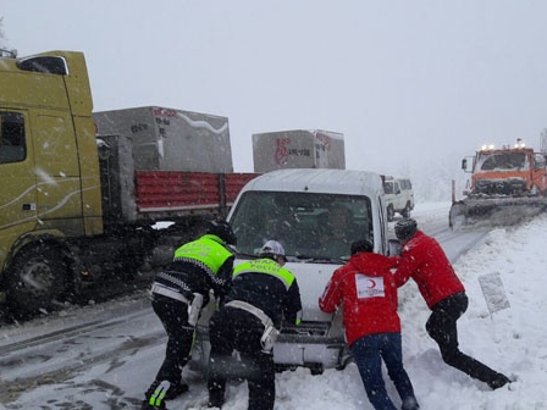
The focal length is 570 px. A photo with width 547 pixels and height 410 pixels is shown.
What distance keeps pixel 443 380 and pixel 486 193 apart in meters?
15.8

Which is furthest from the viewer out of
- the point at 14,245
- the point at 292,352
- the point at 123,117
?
the point at 123,117

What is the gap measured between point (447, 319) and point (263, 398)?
1704 mm

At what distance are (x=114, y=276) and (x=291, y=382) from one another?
271 inches

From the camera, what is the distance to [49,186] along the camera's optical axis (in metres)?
8.43

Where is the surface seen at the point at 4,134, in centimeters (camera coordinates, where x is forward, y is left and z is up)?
(790, 360, 94)

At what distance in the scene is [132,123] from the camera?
36.6ft

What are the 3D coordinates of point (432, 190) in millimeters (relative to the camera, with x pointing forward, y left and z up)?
(66800, -19187, 1690)

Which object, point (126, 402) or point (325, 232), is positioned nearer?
point (126, 402)

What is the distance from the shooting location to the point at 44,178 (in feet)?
27.4

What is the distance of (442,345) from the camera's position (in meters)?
4.69

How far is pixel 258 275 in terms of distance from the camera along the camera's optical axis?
4.25 meters

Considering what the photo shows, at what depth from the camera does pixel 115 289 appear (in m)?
10.4

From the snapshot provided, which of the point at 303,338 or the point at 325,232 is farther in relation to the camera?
the point at 325,232

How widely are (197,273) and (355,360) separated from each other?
141 cm

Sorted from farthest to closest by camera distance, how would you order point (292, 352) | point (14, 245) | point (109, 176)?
point (109, 176), point (14, 245), point (292, 352)

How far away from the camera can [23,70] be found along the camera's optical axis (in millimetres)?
8261

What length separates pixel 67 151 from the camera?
8711mm

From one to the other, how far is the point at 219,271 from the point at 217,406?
104cm

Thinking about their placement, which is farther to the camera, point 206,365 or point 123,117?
point 123,117

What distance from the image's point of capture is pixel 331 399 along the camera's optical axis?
4.32 metres

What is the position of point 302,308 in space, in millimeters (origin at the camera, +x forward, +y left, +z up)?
(4668, -239, -853)

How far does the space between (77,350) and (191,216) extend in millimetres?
4823
